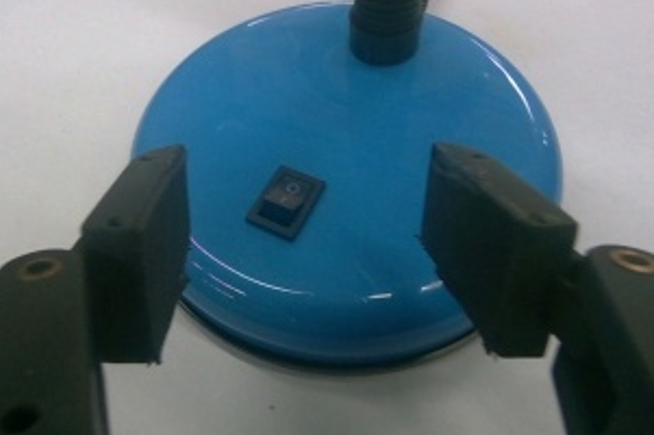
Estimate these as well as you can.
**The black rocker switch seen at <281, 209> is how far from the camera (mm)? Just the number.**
130

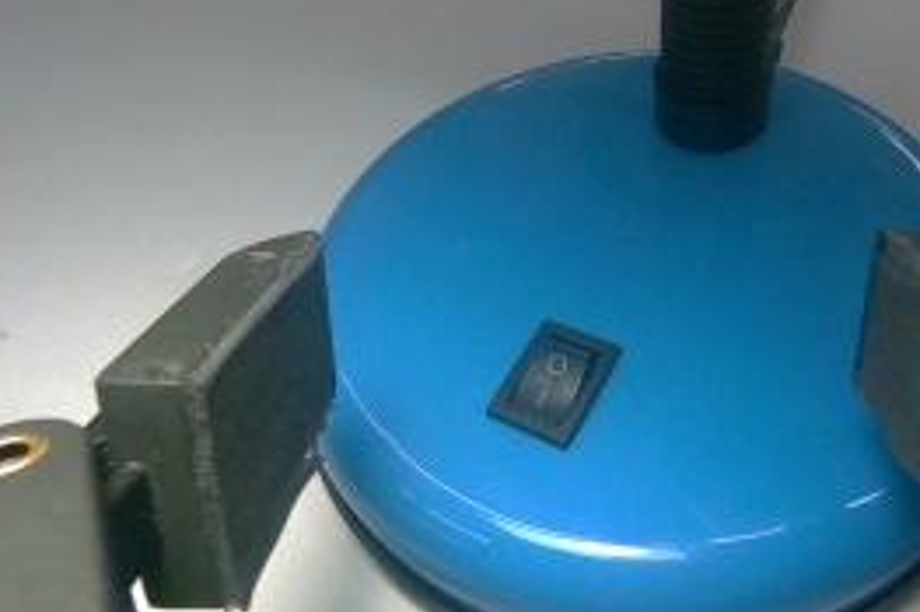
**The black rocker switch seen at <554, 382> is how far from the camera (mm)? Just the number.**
127

